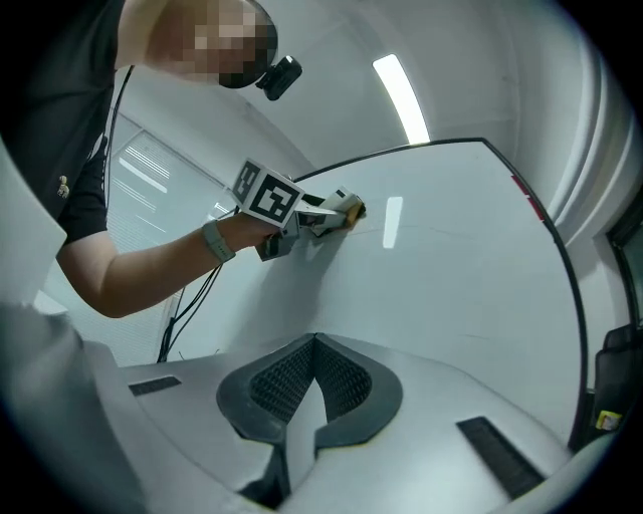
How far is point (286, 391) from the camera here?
0.074 metres

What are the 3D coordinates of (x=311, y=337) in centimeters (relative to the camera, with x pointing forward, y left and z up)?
(10.0, 0.6, -5.9)

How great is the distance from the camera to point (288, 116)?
4.595 feet

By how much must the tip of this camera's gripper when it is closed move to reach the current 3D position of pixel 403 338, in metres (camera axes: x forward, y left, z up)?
(0.061, -0.114, -0.055)

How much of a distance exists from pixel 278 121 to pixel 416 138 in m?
1.547

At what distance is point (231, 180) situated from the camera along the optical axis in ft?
4.475

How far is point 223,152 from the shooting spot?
1274 mm

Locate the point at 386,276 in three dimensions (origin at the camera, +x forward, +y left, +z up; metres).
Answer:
(0.217, -0.099, -0.032)

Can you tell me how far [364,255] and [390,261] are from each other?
45 millimetres

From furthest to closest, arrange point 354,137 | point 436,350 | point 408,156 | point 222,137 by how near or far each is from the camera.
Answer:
point 354,137
point 222,137
point 408,156
point 436,350

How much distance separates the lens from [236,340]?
294mm

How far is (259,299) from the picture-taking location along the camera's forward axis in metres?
0.318

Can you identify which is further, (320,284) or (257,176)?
(320,284)

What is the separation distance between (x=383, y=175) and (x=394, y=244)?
0.190m

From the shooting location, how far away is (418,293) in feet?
0.602

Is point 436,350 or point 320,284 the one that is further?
point 320,284

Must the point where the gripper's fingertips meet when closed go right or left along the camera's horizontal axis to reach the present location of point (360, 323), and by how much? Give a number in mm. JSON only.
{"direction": "right", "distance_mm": 64}

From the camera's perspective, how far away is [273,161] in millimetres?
1791

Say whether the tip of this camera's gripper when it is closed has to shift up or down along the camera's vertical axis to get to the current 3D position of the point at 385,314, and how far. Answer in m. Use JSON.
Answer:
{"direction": "down", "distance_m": 0.029}

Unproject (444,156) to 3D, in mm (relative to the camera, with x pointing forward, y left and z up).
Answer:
(255, -287, 230)

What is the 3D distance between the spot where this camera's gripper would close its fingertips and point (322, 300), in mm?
145

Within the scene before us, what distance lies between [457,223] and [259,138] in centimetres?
225.7

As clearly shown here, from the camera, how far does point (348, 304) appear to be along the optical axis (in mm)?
225

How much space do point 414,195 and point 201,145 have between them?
1869mm

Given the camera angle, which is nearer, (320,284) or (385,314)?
(385,314)

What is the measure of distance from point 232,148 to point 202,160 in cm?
39.7

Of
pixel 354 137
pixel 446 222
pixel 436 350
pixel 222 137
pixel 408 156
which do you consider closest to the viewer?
pixel 436 350
